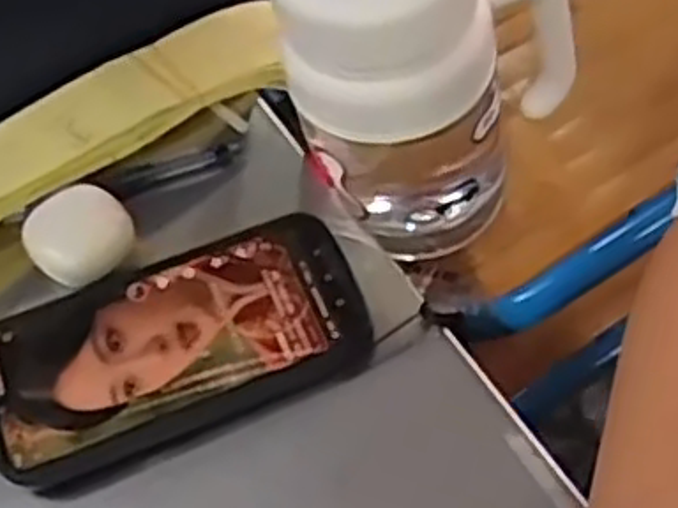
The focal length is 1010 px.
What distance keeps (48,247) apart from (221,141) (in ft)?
0.343

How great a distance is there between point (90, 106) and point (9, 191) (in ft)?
0.195

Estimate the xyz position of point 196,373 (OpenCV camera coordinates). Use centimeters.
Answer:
(-6.1, 5.1, 43.8)

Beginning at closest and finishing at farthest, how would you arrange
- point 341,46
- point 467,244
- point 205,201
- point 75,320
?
point 341,46, point 75,320, point 467,244, point 205,201

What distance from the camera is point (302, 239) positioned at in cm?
46.8

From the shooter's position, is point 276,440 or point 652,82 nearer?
point 276,440

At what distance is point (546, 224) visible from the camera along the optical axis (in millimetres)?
547

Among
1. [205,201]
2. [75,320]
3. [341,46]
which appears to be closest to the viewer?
[341,46]

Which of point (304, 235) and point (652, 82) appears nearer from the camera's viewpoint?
point (304, 235)

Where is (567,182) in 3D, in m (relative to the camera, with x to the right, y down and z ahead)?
(0.127, -0.040, 0.551)

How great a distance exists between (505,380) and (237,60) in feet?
0.916

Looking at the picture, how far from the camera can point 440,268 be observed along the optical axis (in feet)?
1.748

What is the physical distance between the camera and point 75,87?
0.523 meters

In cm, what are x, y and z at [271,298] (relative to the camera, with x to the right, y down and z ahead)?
(-3.0, 2.0, 45.3)

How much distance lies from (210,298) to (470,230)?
0.510ft

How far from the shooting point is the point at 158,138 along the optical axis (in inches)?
20.68

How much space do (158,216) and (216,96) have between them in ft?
0.339

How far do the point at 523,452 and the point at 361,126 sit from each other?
15.8cm

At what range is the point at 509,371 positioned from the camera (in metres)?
0.663

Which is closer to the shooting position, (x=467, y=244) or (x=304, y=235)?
(x=304, y=235)

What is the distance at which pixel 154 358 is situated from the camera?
441mm

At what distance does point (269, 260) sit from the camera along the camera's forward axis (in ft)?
1.523

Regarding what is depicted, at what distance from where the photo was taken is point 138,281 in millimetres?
464
